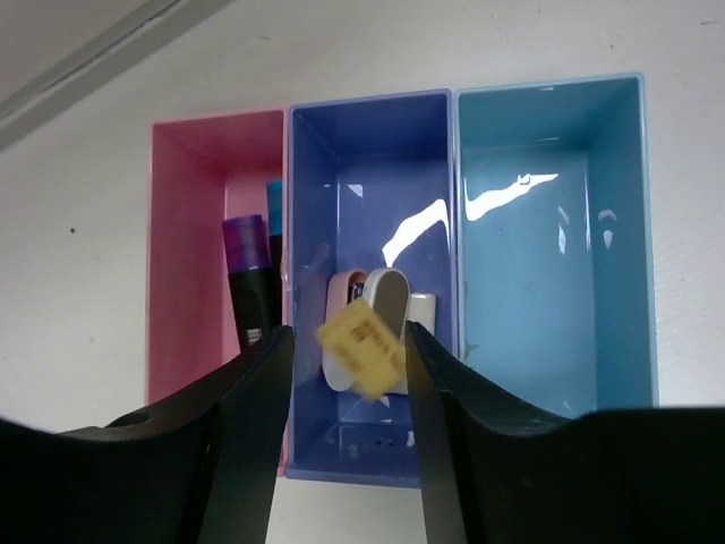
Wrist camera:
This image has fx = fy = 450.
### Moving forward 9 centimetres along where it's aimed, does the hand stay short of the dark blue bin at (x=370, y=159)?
yes

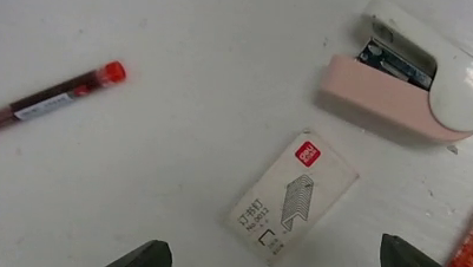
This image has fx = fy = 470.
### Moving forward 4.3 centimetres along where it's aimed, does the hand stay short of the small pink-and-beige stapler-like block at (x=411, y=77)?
yes

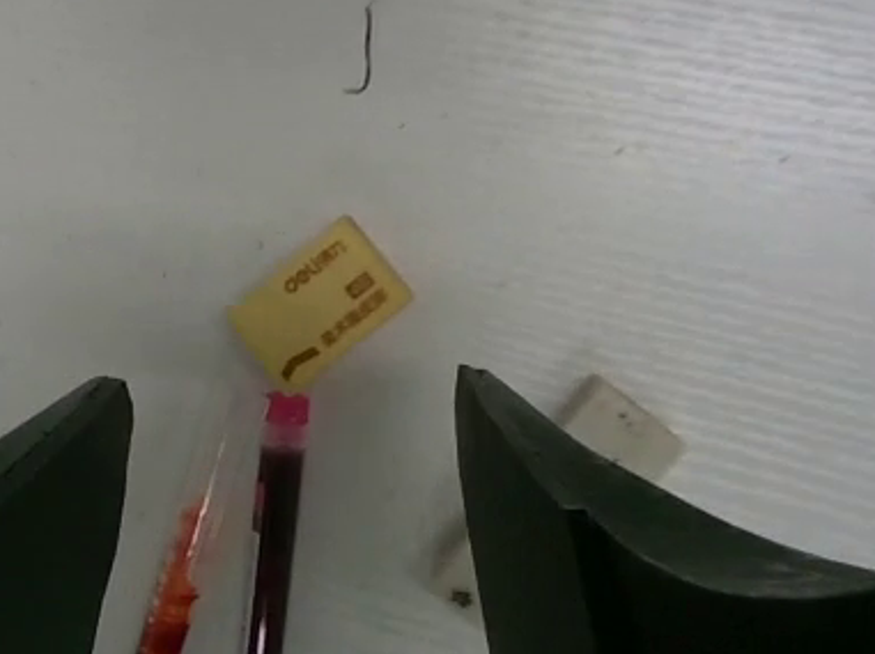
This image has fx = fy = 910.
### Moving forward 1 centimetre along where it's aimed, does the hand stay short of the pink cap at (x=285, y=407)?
yes

